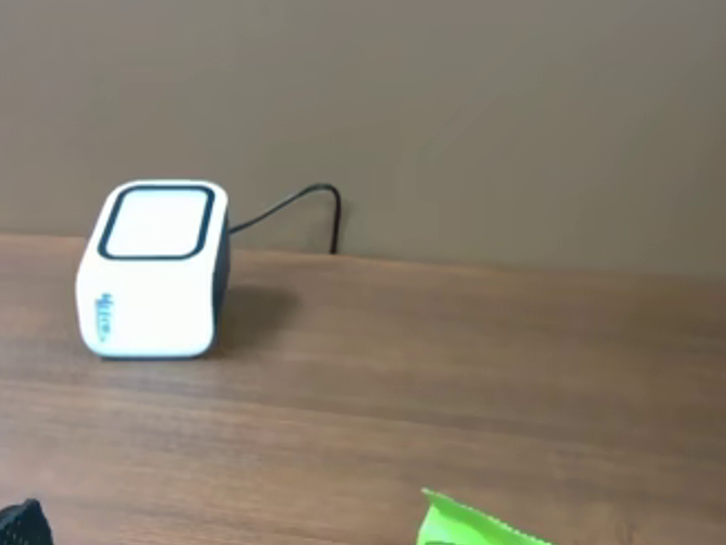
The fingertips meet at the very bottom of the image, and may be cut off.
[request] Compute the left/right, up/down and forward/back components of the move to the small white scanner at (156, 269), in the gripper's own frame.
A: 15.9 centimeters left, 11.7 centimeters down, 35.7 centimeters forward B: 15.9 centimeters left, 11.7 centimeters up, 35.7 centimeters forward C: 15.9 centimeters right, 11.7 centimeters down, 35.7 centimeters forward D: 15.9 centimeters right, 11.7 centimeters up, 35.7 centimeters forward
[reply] A: 15.9 centimeters left, 11.7 centimeters down, 35.7 centimeters forward
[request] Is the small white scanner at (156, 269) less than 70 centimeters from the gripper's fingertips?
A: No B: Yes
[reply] B: Yes
